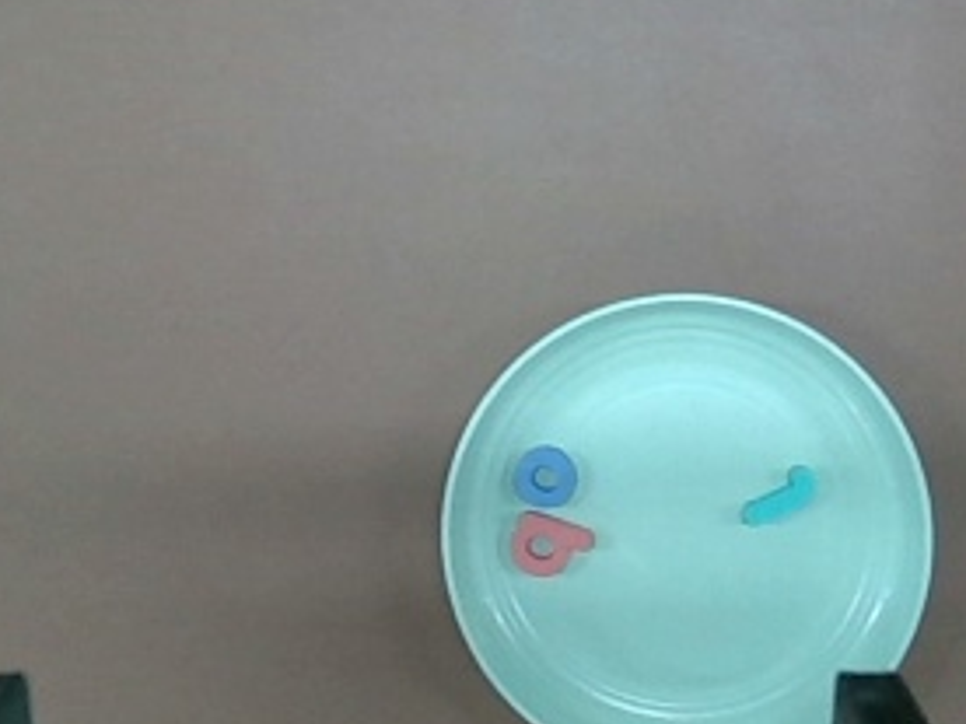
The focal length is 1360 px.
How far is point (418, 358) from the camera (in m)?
0.581
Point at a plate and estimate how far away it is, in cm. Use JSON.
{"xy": [687, 508], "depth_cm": 56.8}
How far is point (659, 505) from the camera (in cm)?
56.9
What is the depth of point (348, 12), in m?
0.586
